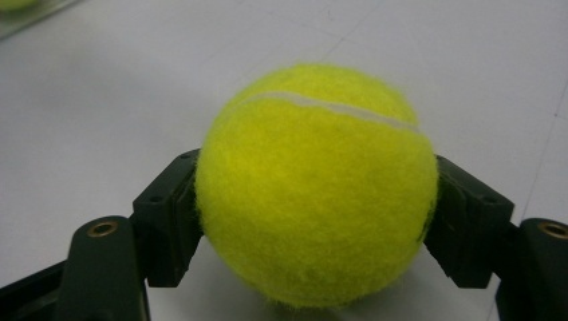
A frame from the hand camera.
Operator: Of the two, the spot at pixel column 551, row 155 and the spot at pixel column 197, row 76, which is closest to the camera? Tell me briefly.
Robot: Looks like the spot at pixel column 551, row 155.
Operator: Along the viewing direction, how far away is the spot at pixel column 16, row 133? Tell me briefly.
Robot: Looks like 15.4 cm.
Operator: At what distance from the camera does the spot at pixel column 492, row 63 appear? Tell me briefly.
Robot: Maybe 16.5 cm.
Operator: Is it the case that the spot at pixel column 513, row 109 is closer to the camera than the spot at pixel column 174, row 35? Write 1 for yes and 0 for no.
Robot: 1
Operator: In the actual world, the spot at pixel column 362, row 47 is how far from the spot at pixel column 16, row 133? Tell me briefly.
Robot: About 20.1 cm, straight-line.
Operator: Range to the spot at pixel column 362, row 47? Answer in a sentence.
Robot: The spot at pixel column 362, row 47 sits about 18.0 cm away.
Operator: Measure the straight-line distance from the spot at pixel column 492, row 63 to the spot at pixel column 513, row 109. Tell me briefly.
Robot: About 3.6 cm, straight-line.
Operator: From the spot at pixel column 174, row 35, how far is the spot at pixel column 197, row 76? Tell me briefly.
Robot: Around 5.0 cm, point to point.
